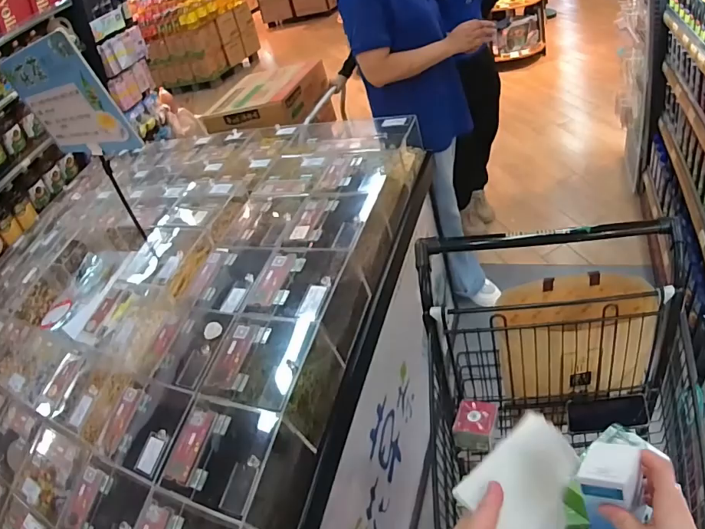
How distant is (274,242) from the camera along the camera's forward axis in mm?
1148

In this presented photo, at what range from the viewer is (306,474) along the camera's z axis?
0.814m

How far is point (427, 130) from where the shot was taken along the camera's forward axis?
1532 millimetres

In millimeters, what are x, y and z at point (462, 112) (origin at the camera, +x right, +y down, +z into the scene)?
(386, -545, 1596)

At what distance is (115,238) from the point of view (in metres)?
1.502

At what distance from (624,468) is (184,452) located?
0.701 metres

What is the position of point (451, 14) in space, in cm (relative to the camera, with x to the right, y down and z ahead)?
(36.0, -98.3, 164.7)

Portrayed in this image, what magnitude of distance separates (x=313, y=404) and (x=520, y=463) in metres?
0.523

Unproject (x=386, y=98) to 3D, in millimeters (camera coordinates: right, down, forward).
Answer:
(100, -540, 1477)

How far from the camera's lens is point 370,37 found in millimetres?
1294

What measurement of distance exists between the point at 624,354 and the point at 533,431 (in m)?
0.471

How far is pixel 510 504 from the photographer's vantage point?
0.392m

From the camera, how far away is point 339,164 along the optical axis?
135.7cm

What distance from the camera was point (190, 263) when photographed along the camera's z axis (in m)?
1.212

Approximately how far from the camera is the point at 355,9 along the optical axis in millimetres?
1262
